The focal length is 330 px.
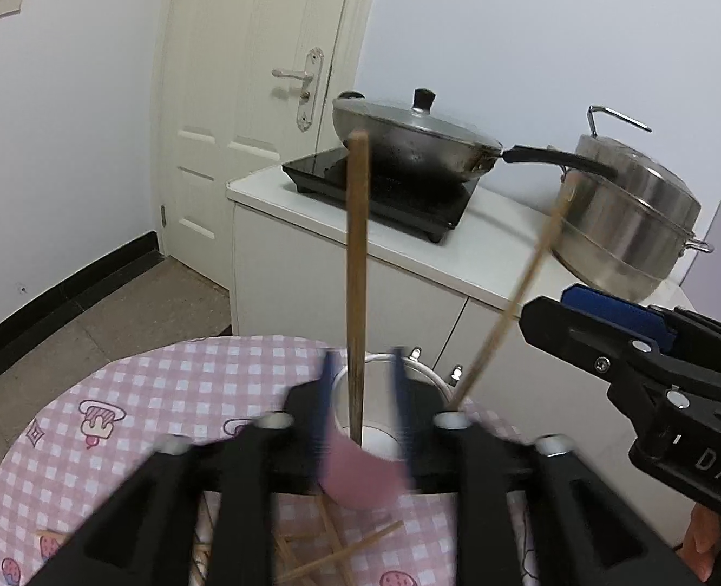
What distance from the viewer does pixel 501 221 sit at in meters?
0.611

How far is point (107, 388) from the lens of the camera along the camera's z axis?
9.71 inches

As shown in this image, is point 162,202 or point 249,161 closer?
point 249,161

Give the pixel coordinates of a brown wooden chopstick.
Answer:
(356, 286)

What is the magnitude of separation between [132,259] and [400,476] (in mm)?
1719

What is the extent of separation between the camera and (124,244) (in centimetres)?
134.1

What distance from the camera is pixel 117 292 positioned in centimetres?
124.4

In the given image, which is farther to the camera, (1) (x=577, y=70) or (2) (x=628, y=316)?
(1) (x=577, y=70)

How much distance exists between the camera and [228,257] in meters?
1.335

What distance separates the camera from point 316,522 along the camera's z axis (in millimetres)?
210

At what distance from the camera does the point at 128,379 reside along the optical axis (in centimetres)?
26.3

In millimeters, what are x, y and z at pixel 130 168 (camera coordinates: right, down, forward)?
(-1051, -547, 1184)

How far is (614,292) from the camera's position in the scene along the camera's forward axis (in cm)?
44.4

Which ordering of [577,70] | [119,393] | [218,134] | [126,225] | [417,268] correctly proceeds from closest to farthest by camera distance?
[119,393] < [417,268] < [577,70] < [218,134] < [126,225]

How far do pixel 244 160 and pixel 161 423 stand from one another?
101.6cm

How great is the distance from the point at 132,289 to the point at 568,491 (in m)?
1.656

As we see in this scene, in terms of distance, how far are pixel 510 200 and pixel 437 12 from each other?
51.6cm

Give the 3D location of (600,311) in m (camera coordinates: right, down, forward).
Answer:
(0.104, 0.010, 0.118)
